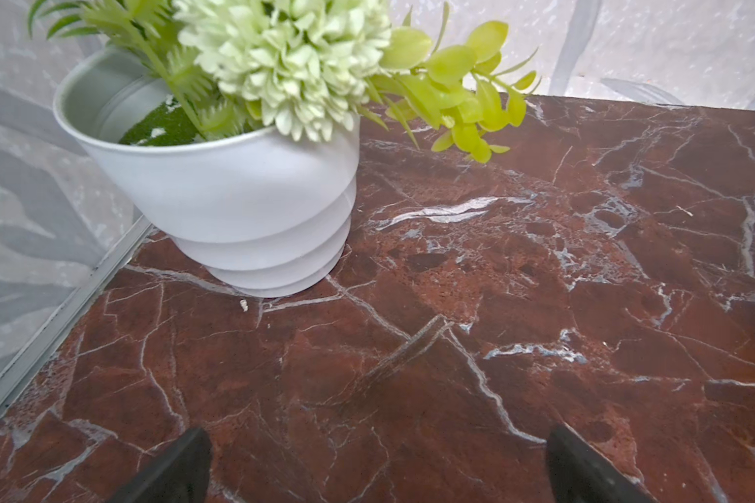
(1) What's the along-axis gap between the gripper tips and the white flower pot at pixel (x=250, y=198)?
Solution: 6.5cm.
(2) Tell me whether the white flower pot is left or right of the end effector.
Solution: Left.
(3) Q: Based on the wrist camera image, which vertical direction must the end effector shift to point directly at the white flower pot?
Solution: Up.
